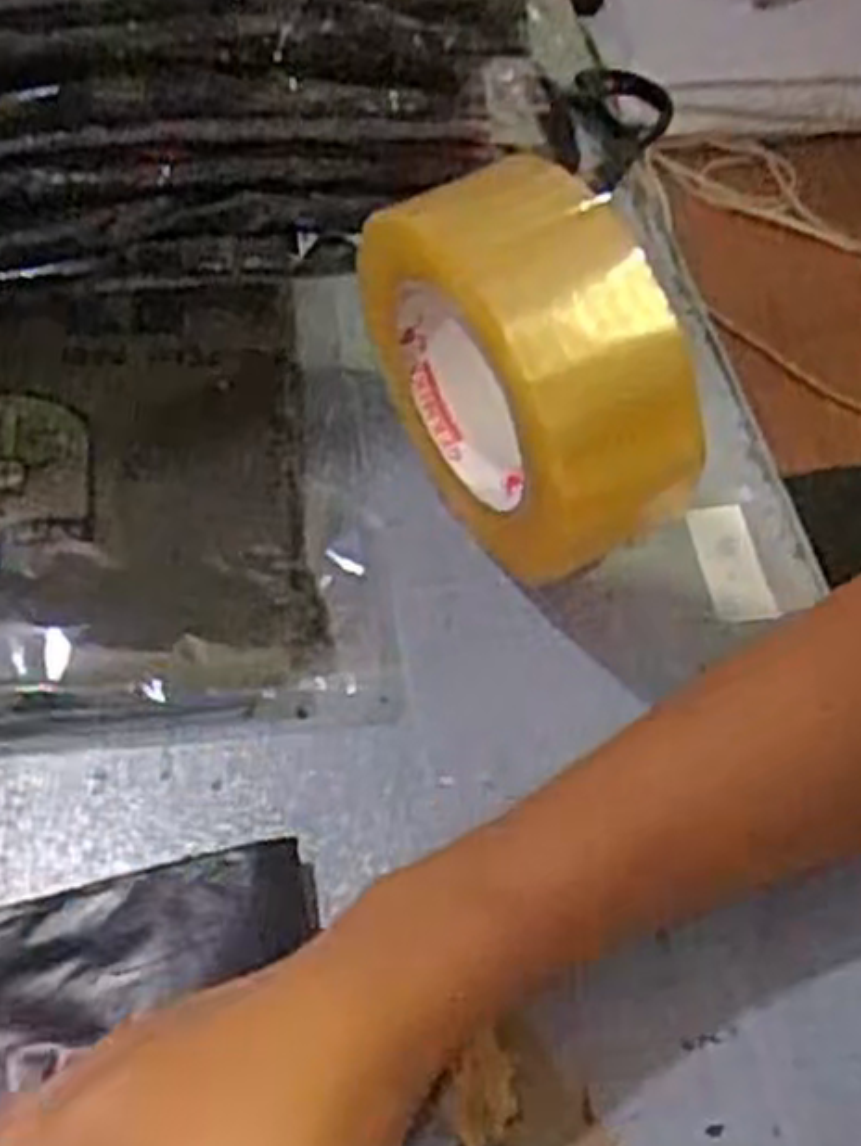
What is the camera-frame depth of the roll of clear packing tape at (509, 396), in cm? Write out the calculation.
Opposite edges: (447, 184), (627, 544)
Physical span across the line of sight ~ 12.8 cm
Span in pixels = sqrt((627 - 447)**2 + (544 - 184)**2) = 402 px
Focal length ~ 1430 px
Depth = focal length * physical span / span in pixels = 1430 * 12.8 / 402 = 45.5 cm
